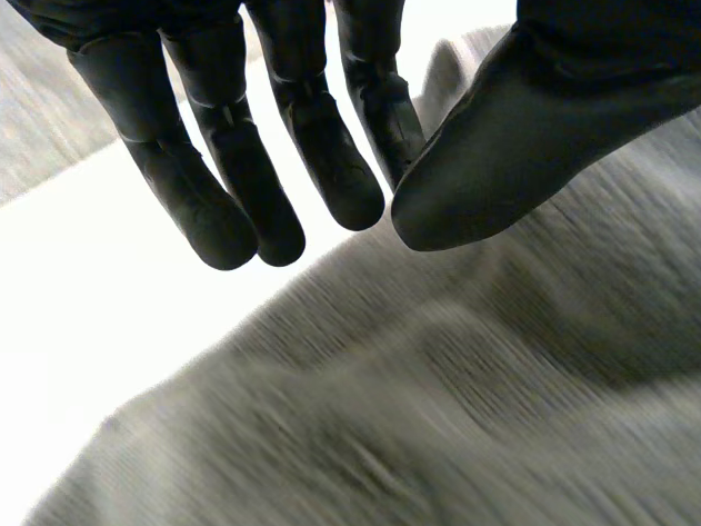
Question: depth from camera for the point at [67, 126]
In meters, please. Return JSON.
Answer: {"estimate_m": 0.546}

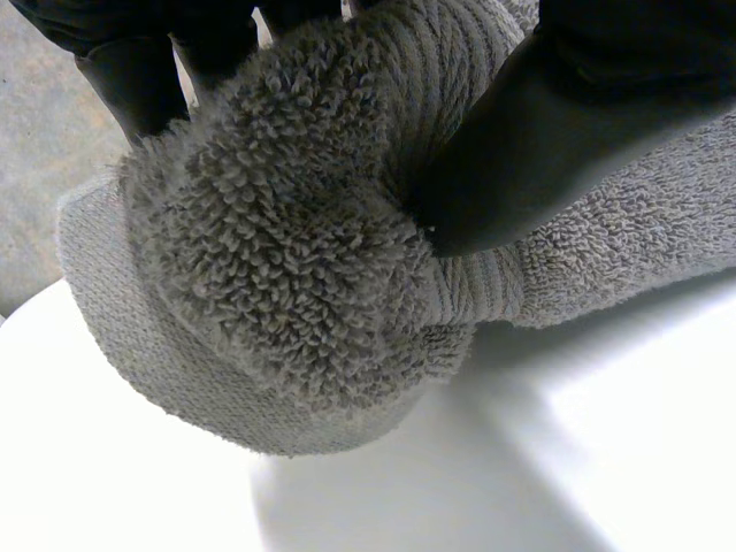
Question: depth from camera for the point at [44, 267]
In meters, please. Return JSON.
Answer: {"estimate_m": 0.601}

